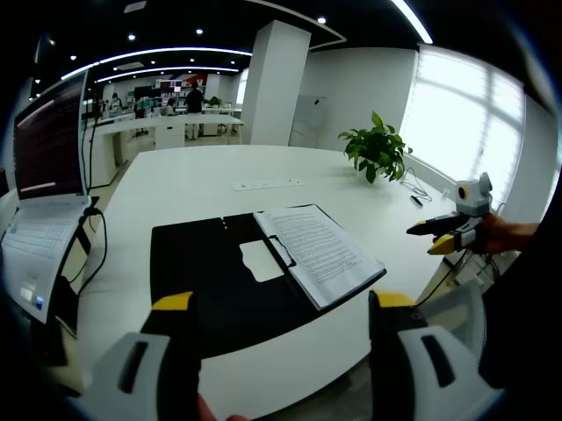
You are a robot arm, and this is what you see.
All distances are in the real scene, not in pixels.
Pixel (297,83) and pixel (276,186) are 2797 mm apart.
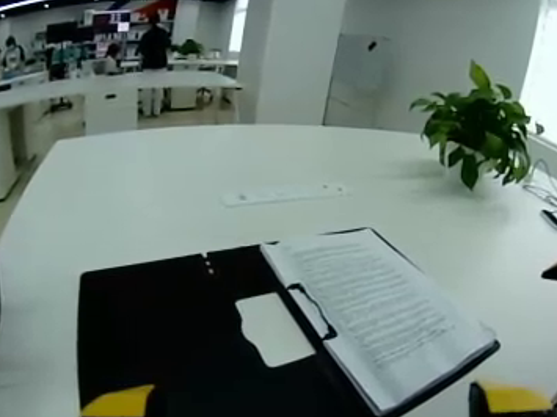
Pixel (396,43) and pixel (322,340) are 3368 mm apart.
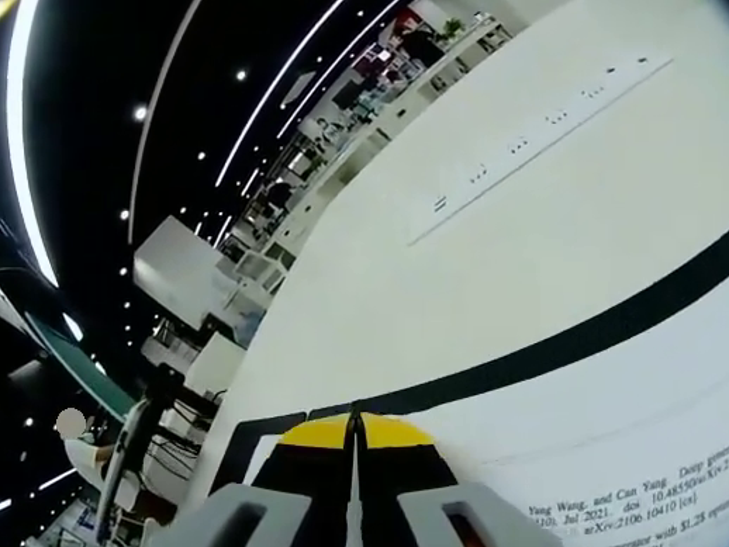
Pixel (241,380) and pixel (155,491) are 1496 mm apart.
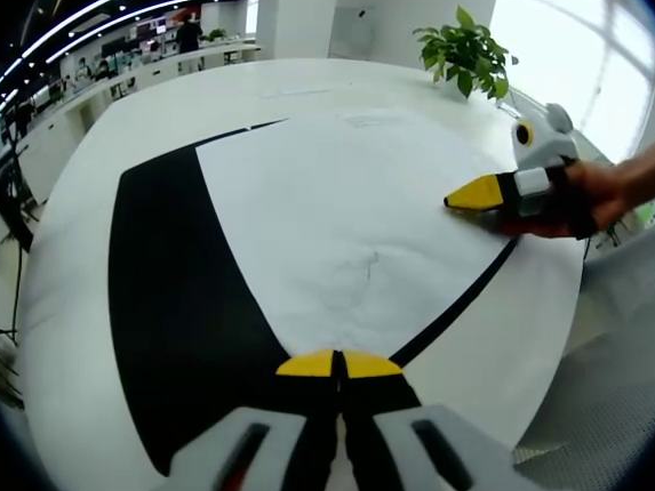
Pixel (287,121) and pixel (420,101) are 404 mm apart.
